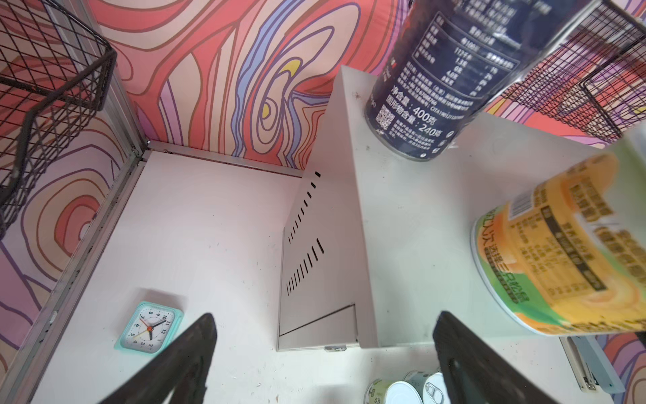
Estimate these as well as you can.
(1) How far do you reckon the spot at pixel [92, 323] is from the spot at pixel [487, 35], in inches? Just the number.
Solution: 20.9
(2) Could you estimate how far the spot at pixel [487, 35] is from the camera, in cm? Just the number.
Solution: 10.6
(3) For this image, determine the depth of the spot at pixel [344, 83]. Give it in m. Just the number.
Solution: 0.195
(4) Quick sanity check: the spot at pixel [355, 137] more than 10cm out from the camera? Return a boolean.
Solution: true
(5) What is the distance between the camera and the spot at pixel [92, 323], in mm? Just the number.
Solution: 329
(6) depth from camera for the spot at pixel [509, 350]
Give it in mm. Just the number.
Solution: 518
